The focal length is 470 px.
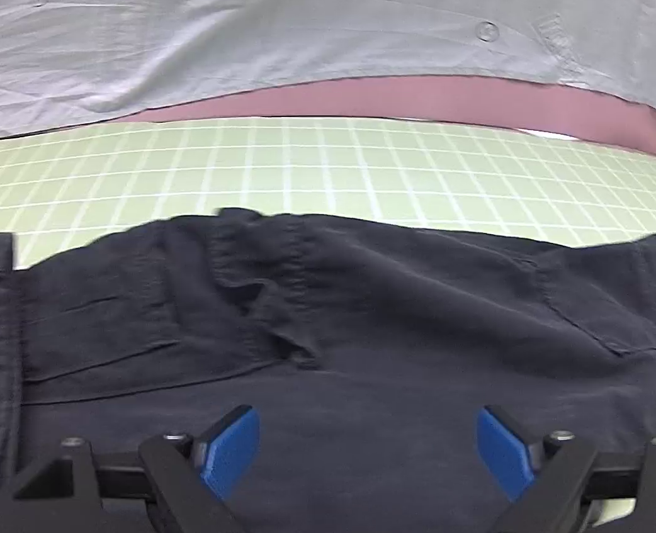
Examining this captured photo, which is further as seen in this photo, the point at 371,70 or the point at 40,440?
the point at 371,70

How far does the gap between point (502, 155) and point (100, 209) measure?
442 millimetres

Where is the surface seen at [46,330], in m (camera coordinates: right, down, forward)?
(-0.170, 0.035, 0.242)

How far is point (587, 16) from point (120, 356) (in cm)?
66.0

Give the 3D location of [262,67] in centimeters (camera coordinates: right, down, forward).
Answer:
(-8.3, -24.2, 52.7)

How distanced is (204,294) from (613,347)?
0.242 meters

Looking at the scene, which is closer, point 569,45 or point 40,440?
point 40,440

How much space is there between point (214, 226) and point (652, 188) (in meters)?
0.567

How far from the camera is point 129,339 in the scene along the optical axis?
23.8 cm

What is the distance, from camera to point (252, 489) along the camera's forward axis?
18.1cm

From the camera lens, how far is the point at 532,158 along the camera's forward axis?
52.5 cm

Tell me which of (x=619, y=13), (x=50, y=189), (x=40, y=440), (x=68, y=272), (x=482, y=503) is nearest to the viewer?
(x=482, y=503)

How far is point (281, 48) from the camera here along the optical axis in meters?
0.518

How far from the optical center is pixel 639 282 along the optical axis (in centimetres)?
30.5

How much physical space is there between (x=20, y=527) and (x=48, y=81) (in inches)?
24.47

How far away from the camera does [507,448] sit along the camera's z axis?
100 millimetres

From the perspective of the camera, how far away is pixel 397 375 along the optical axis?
9.51 inches

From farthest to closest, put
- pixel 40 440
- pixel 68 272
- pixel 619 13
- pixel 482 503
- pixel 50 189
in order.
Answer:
pixel 619 13 > pixel 50 189 > pixel 68 272 > pixel 40 440 > pixel 482 503

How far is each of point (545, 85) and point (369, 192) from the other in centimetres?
34.6

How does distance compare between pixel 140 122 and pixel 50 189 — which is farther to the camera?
pixel 140 122

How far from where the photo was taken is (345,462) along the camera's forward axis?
193mm

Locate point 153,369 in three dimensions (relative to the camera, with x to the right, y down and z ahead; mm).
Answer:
(-95, 54, 235)

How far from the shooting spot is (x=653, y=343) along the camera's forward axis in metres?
0.254
